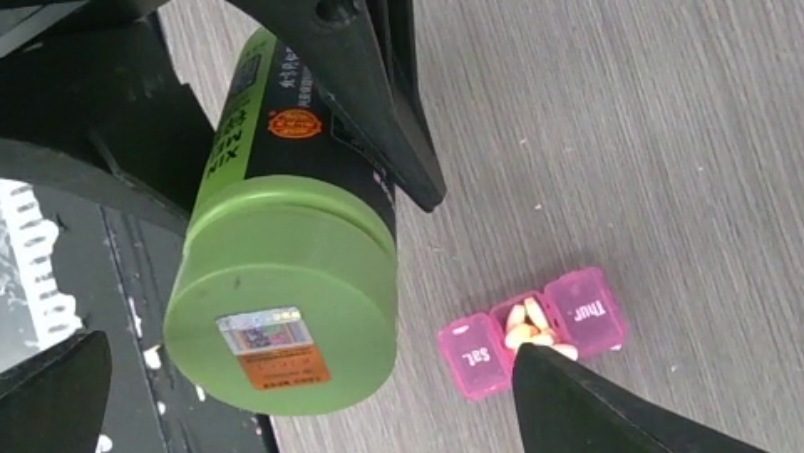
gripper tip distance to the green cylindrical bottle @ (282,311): 0.4in.
